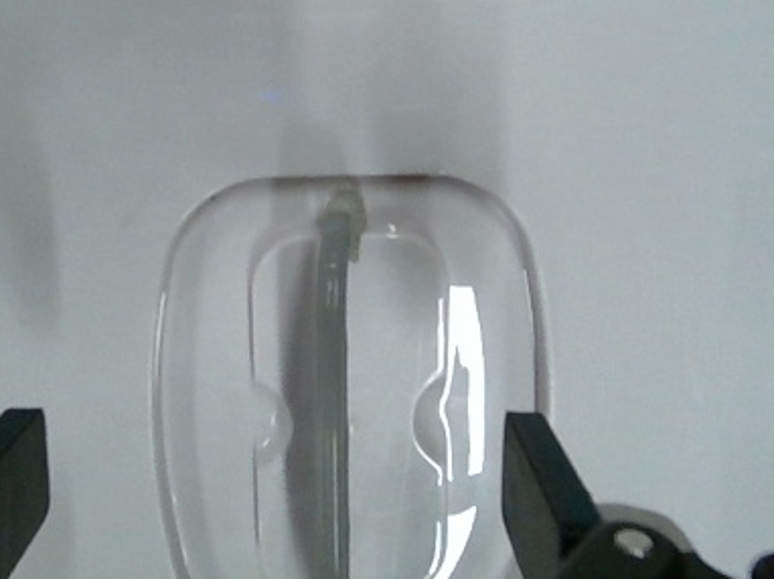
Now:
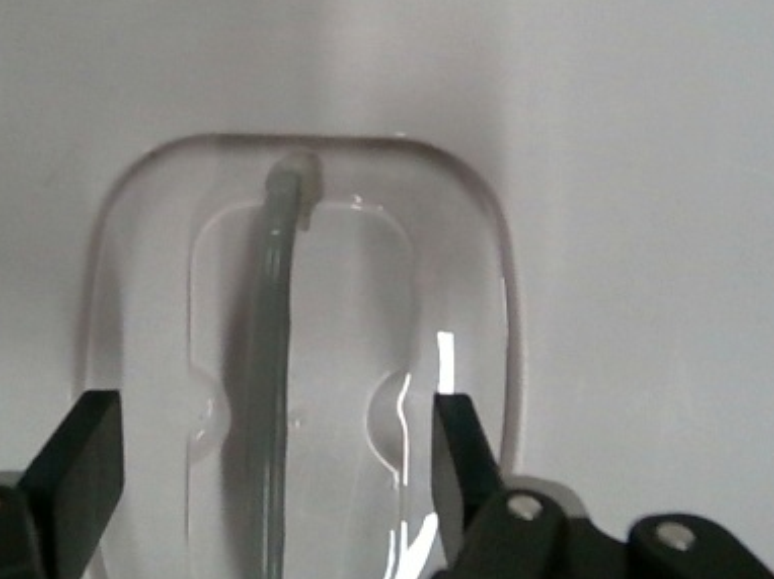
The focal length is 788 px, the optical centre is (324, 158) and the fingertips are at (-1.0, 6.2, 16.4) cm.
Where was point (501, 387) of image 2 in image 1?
[530, 390]
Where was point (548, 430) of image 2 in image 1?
[574, 427]
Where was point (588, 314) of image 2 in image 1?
[606, 320]
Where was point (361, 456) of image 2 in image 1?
[409, 456]
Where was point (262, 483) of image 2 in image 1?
[330, 486]
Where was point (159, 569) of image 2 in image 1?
[233, 564]
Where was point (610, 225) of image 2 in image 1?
[622, 239]
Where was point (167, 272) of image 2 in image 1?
[230, 300]
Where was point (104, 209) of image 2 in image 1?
[173, 247]
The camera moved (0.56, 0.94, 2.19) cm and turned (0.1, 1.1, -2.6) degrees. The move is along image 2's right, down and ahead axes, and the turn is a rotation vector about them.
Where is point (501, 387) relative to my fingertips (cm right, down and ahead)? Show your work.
In image 1: (530, 390)
Lens distortion: small, but the point shifts too little to triangulate reliably
Estimated depth ≈ 17.7 cm
Right of the camera = (x − centre x) × depth ÷ focal length = (501 − 324) × 17.7 ÷ 788 = 4.0 cm
Down from the camera = (y − centre y) × depth ÷ focal length = (387 − 158) × 17.7 ÷ 788 = 5.1 cm
From the fingertips = (right, down, depth) − fingertips = (4.0, 5.1, 17.7) − (-1.0, 6.2, 16.4) = (5.0, -1.1, 1.3) cm
Between the fingers? no
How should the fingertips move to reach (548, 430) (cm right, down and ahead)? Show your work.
In image 1: (574, 427)
Lens distortion: small
With the camera's turn undone = (574, 427) rotated by (-0.1, -1.1, 2.6) degrees = (545, 438)
Disparity in y = 438 − 430 = 8 px, too small to triangulate
Estimated depth ≈ 17.7 cm
Right of the camera = (x − centre x) × depth ÷ focal length = (548 − 324) × 17.7 ÷ 788 = 5.0 cm
Down from the camera = (y − centre y) × depth ÷ focal length = (430 − 158) × 17.7 ÷ 788 = 6.1 cm
From the fingertips = (right, down, depth) − fingertips = (5.0, 6.1, 17.7) − (-1.0, 6.2, 16.4) = (6.0, -0.1, 1.3) cm
Between the fingers? no
